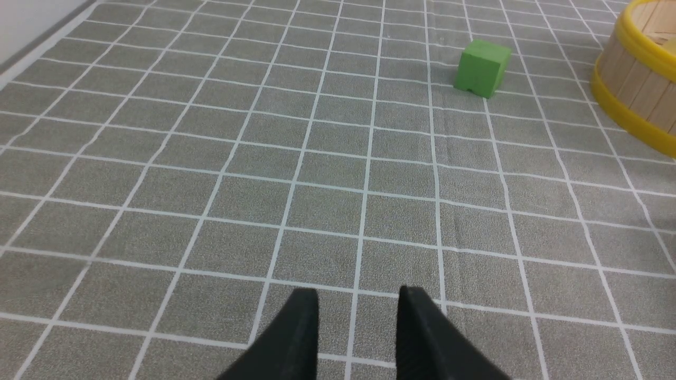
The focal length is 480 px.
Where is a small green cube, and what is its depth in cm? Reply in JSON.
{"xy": [484, 59], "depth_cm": 40.8}
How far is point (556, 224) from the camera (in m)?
0.311
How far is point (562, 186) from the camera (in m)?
0.341
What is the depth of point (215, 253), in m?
0.269
